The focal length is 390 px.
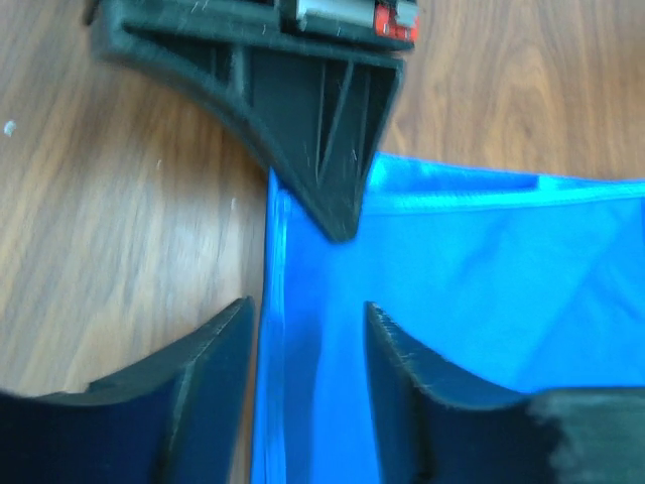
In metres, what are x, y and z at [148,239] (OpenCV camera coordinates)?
(-0.080, -0.003, 0.173)

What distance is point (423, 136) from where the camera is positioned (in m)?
0.217

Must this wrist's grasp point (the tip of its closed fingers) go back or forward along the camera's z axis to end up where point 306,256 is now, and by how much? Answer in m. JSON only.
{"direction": "forward", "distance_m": 0.035}

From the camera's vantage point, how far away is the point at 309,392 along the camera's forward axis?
17.5 centimetres

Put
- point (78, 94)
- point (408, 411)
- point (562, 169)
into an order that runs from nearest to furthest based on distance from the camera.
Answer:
point (408, 411) < point (78, 94) < point (562, 169)

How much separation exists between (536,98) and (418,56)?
0.268 ft

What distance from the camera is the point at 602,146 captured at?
251mm

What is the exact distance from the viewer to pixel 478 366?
200mm

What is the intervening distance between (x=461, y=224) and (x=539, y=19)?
15.9 centimetres

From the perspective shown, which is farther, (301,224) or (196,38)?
(301,224)

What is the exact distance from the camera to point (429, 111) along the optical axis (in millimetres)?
221

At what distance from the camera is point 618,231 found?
23.7cm

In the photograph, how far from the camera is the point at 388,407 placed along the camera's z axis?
0.086 m

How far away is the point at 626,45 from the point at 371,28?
0.814 ft

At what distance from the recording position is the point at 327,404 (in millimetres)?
177

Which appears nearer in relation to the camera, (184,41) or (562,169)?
(184,41)

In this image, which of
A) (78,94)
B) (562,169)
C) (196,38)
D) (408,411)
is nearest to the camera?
(408,411)

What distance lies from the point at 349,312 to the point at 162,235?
92 millimetres

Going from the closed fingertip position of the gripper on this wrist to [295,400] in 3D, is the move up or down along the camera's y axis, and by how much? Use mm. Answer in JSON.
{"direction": "down", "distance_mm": 44}

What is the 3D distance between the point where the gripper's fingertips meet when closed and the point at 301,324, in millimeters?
33

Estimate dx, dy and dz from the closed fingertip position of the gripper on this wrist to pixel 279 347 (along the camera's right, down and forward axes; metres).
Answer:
(-0.014, 0.021, 0.026)

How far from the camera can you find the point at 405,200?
7.90 inches

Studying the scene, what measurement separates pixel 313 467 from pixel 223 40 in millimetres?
169

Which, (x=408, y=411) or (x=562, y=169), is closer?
(x=408, y=411)

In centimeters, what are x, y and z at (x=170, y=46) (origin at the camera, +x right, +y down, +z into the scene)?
(-4.4, -5.5, 10.7)

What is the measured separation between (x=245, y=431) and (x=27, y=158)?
0.149 meters

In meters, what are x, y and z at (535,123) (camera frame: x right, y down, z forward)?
(0.127, -0.075, 0.240)
